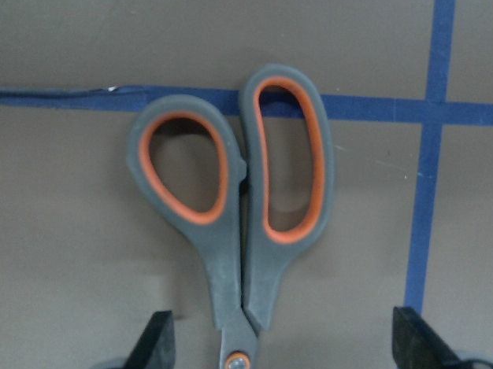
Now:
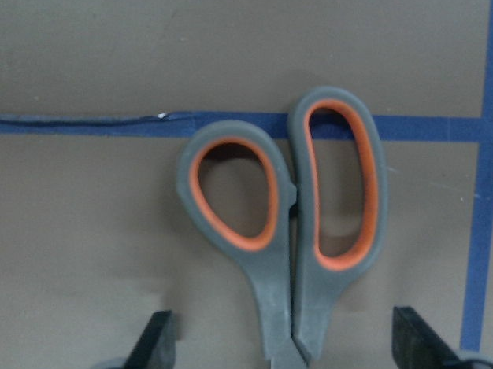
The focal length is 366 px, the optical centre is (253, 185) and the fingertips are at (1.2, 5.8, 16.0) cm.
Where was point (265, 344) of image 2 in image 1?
[216, 315]
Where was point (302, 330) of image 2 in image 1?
[251, 301]
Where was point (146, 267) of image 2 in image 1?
[97, 241]
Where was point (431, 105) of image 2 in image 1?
[378, 86]
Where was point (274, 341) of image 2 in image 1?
[224, 312]
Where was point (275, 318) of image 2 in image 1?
[225, 290]
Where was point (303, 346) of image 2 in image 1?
[253, 317]
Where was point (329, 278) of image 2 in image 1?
[277, 251]
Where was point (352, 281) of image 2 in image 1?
[299, 254]
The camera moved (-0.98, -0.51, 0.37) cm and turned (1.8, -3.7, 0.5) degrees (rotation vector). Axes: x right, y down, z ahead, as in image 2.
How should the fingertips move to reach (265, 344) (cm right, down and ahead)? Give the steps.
Match in image 1: (216, 315)
Lens distortion: small
Corrected for the turn = (216, 315) rotated by (-1.8, 3.7, -0.5) degrees = (241, 328)
Shift in x = 241 - 265 = -24 px
Pixels from centre = 241 - 253 = -12 px
Depth = (focal length · move right - pixels from centre · move ahead) / shift = (366 · (-0.98) - (-12) · 0.37) / (-24) = (-358.68 - (-4.44)) / (-24) = -354.24 / (-24) = 14.8 cm
Right of the camera = (x - centre x) · depth / focal length = (265 - 253) · 14.8 / 366 = 0.5 cm
Down from the camera = (y - centre y) · depth / focal length = (344 - 185) · 14.8 / 366 = 6.4 cm
From the fingertips = (right, down, depth) - fingertips = (0.5, 6.4, 14.8) - (1.2, 5.8, 16.0) = (-0.7, 0.6, -1.2) cm
Is that point where the fingertips would close? yes
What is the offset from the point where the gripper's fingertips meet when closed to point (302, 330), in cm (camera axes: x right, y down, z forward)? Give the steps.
Match in image 1: (251, 301)
Lens distortion: small
Corrected for the turn = (251, 301) rotated by (-1.8, 3.7, -0.5) degrees = (276, 314)
Shift in x = 276 - 302 = -26 px
Pixels from centre = 276 - 253 = 23 px
Depth = (focal length · move right - pixels from centre · move ahead) / shift = (366 · (-0.98) - 23 · 0.37) / (-26) = (-358.68 - 8.51) / (-26) = -367.19 / (-26) = 14.1 cm
Right of the camera = (x - centre x) · depth / focal length = (302 - 253) · 14.1 / 366 = 1.9 cm
Down from the camera = (y - centre y) · depth / focal length = (330 - 185) · 14.1 / 366 = 5.6 cm
From the fingertips = (right, down, depth) - fingertips = (1.9, 5.6, 14.1) - (1.2, 5.8, 16.0) = (0.7, -0.2, -1.9) cm
Is that point where the fingertips would close? yes
